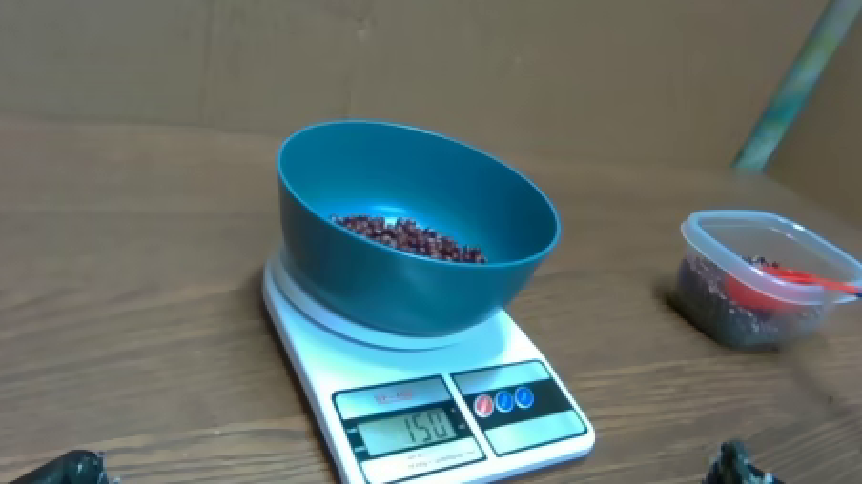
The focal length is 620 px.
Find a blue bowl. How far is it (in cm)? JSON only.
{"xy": [416, 237], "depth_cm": 42.9}
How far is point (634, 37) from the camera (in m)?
0.760
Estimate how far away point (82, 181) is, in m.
0.460
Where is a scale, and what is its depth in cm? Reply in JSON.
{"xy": [376, 353], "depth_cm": 34.7}
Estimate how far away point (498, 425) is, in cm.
33.6
